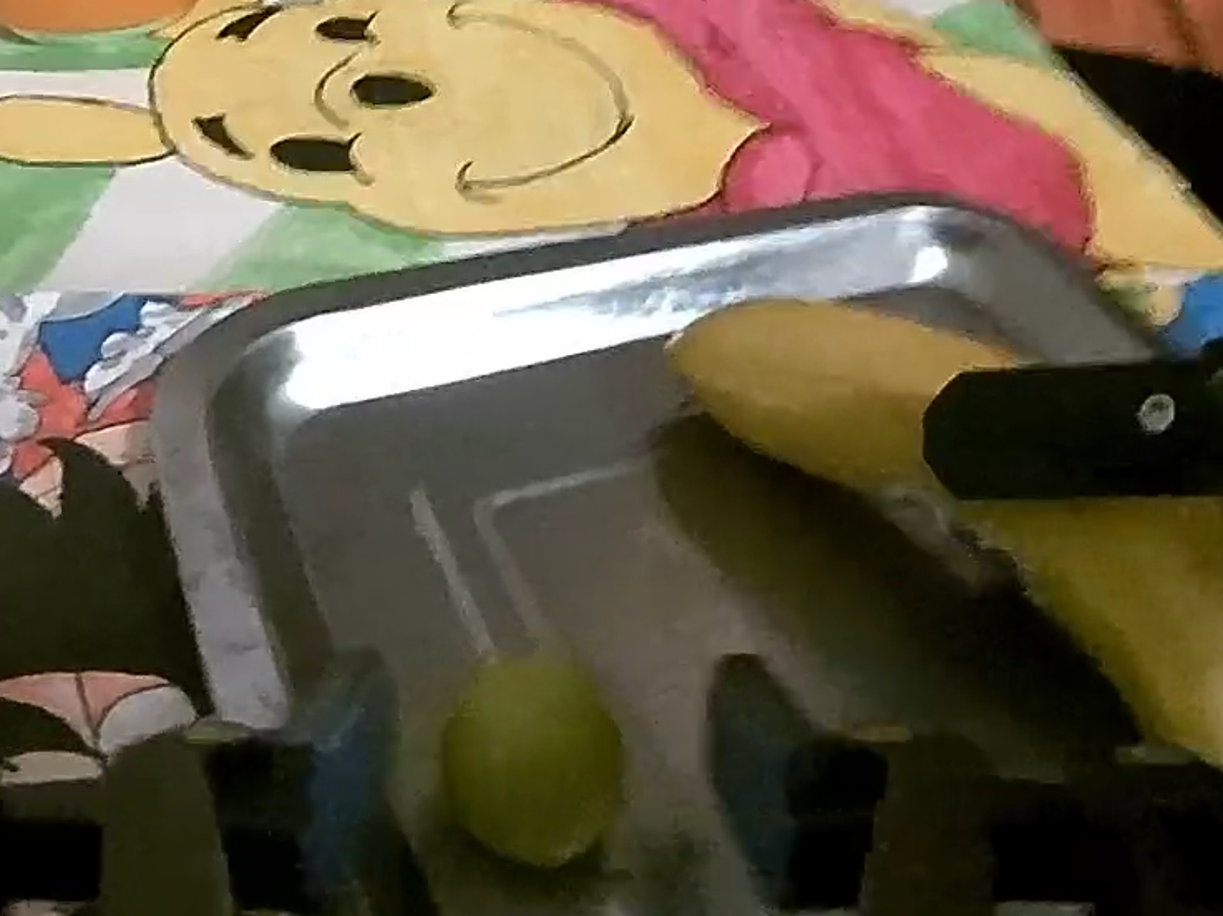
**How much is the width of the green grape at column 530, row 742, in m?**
0.024

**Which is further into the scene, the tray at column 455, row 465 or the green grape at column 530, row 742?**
tray

